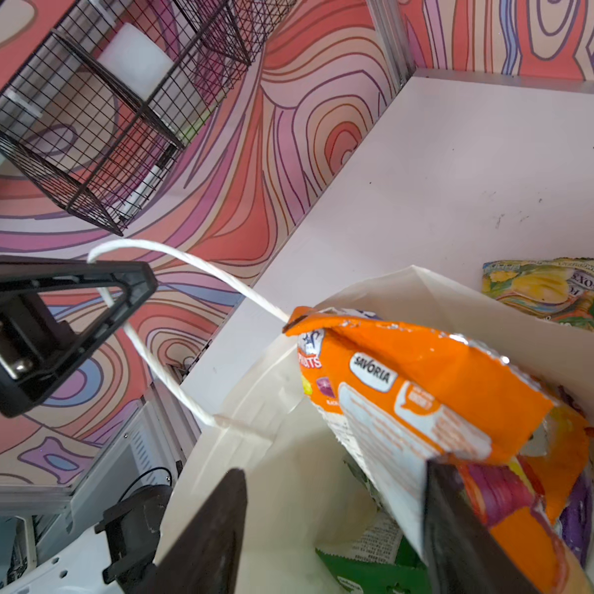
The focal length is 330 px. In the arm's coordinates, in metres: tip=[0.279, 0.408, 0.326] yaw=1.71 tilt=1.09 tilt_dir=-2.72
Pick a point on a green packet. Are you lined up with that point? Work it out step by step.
Green packet: pixel (376, 564)
Going straight down, the gripper lands at: (472, 503)
Offset right in the image ≈ -0.066 m
Offset up in the image ≈ -0.037 m
Image right, in the arm's axes = (cos(yaw), sin(yaw)) = (cos(1.71), sin(1.71)) = (-0.139, 0.990)
Image up, in the arm's axes = (-sin(yaw), cos(yaw)) = (-0.990, -0.139)
Move = offset right × image right + offset up × image up = -0.066 × (-0.139, 0.990) + (-0.037) × (-0.990, -0.139) = (0.046, -0.060) m
Target = tip + move = (0.279, 0.408) + (0.046, -0.060) = (0.325, 0.348) m
Distance to move = √(0.046² + (-0.060)²) = 0.076 m
Lined up (within 0.02 m)? 0.076 ≥ 0.02, so no
